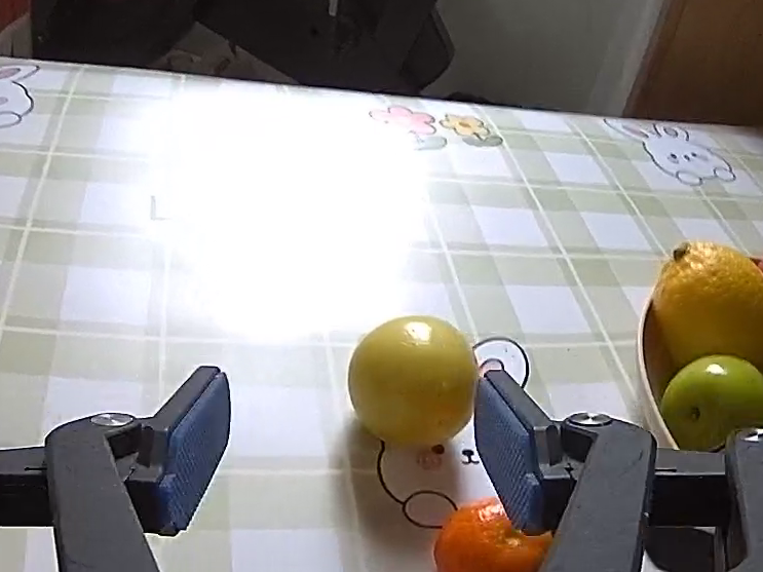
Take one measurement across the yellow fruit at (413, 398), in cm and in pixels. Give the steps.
Actual size ≈ 4.6 cm
Edges: (413, 315), (413, 449)
Size in pixels = 449 − 315 = 134 px
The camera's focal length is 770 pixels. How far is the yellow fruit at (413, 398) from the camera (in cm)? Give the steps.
Distance from the camera = focal length × actual size / size in pixels = 770 × 4.6 / 134 = 26.4 cm
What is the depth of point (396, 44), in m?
1.087
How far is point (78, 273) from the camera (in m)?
0.306
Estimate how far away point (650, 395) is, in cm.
26.5
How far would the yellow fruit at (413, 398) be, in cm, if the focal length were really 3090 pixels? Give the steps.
Distance from the camera = focal length × actual size / size in pixels = 3090 × 4.6 / 134 = 106.1 cm
